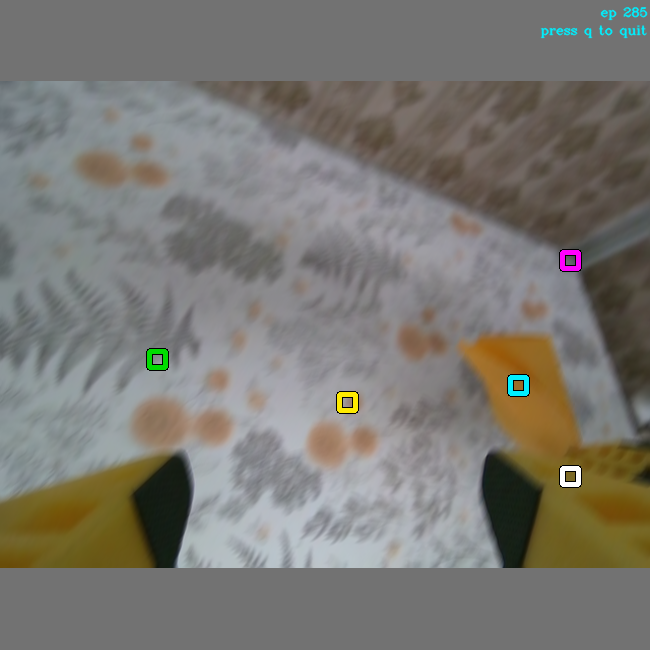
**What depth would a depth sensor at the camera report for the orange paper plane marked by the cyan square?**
Maybe 31.8cm.

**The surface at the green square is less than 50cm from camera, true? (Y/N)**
Y

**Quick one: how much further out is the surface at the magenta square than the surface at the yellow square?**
It's 40.5cm farther away.

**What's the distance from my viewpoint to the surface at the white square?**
It's about 7.4cm away.

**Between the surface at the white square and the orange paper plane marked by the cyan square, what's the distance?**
It comes to 26.7cm.

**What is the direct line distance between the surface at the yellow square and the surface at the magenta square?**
It's about 65.8cm.

